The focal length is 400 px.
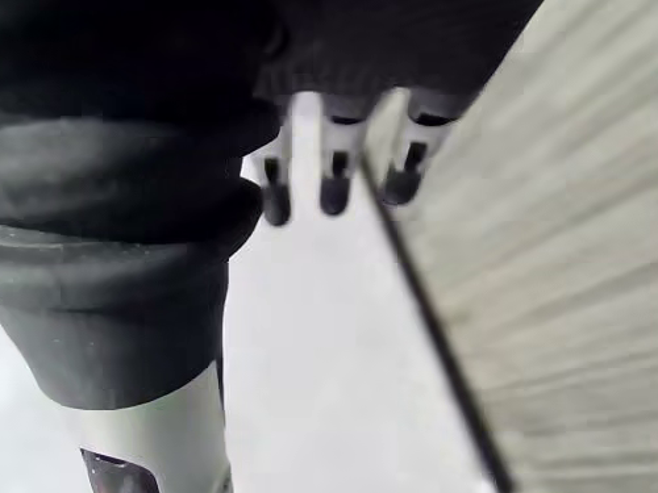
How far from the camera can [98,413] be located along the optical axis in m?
0.067

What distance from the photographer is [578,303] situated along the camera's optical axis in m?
0.623

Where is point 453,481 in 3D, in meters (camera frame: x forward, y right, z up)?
(0.705, 0.216, -0.412)

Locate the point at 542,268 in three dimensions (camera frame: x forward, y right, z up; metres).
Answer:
(0.665, 0.340, -0.037)

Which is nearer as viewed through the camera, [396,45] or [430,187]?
[396,45]

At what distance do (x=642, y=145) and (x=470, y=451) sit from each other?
57.2 cm

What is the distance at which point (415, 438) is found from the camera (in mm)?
707

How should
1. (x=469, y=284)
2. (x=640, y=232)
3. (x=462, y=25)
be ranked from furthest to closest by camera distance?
(x=469, y=284), (x=640, y=232), (x=462, y=25)

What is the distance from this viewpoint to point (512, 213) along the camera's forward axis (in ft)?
2.309

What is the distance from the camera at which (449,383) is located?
0.807 m

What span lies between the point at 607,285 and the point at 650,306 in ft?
0.181

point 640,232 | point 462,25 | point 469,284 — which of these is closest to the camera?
point 462,25

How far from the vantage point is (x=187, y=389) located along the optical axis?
0.073m

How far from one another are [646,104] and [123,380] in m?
0.696

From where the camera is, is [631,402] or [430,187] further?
[430,187]

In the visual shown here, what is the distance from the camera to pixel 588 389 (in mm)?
614

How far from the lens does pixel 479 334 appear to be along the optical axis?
29.98 inches

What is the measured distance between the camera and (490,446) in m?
0.749

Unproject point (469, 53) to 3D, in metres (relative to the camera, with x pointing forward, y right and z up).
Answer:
(0.084, 0.028, 0.039)

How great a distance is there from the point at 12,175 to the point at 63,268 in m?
0.013

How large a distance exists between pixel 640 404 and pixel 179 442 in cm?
68.3

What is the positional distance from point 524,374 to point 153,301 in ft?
2.470
